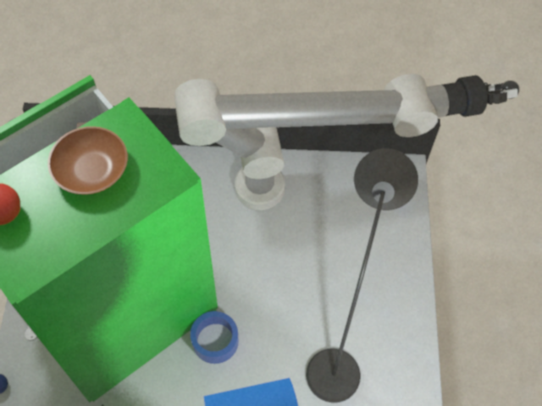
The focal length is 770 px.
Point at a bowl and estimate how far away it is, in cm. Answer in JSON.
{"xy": [87, 160], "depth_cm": 118.7}
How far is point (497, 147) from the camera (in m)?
2.649
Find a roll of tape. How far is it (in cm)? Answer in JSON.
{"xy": [211, 320], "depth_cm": 163.6}
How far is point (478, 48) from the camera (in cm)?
285.5
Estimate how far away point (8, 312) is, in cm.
166.3
